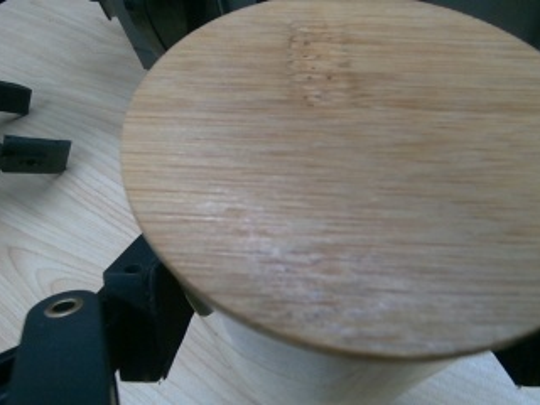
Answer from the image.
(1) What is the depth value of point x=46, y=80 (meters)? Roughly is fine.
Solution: 0.35 m
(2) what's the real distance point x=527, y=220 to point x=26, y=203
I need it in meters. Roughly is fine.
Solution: 0.29 m
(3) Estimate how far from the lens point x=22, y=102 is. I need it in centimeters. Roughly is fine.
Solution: 31 cm
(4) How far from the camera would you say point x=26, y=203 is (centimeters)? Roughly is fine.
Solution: 26 cm
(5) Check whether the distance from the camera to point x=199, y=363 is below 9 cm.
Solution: No
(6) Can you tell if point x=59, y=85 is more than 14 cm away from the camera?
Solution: Yes
